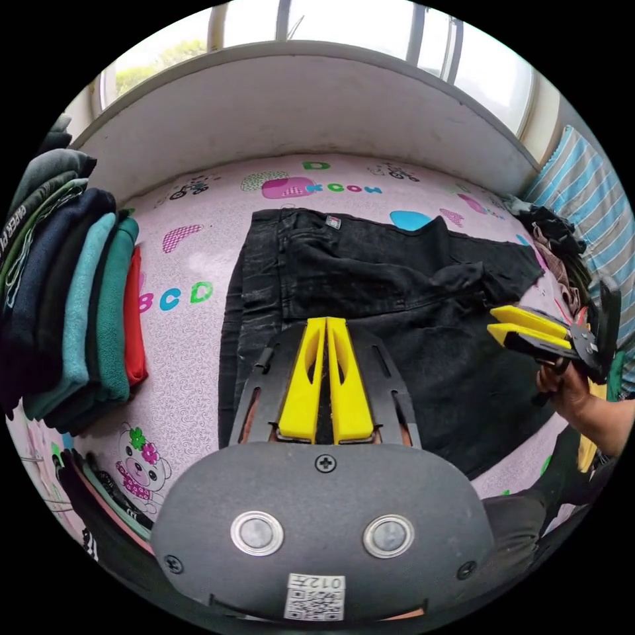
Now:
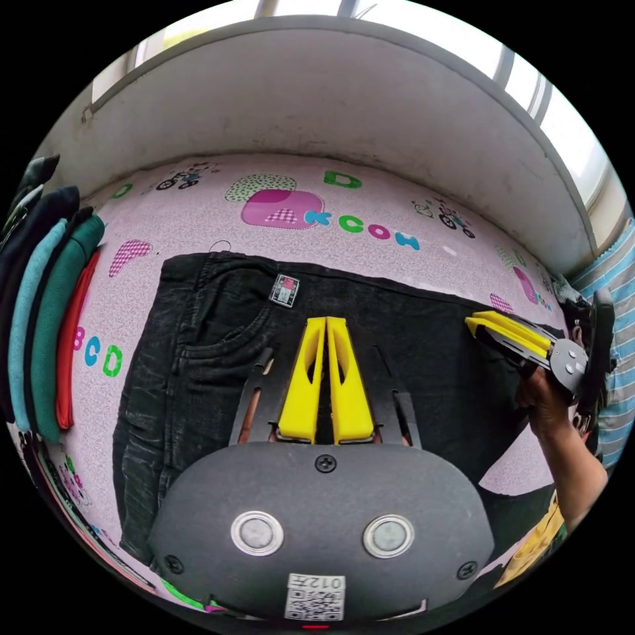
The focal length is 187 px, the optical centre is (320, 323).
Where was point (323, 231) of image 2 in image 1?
[321, 194]
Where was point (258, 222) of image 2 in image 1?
[278, 197]
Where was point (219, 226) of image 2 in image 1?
[252, 203]
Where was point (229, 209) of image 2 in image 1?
[252, 194]
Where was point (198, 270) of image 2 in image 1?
[265, 215]
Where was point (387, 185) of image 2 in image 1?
[347, 162]
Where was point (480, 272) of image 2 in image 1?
[428, 199]
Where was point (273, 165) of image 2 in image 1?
[262, 166]
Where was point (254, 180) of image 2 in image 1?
[256, 177]
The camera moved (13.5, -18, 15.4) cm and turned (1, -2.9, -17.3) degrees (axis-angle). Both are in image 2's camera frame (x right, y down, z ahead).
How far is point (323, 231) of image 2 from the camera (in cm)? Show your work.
Match in image 1: (321, 194)
Lens distortion: too large to triangulate
Estimated depth ≈ 32.7 cm
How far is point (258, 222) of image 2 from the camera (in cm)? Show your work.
Match in image 1: (278, 197)
Lens distortion: too large to triangulate
Estimated depth ≈ 31.8 cm
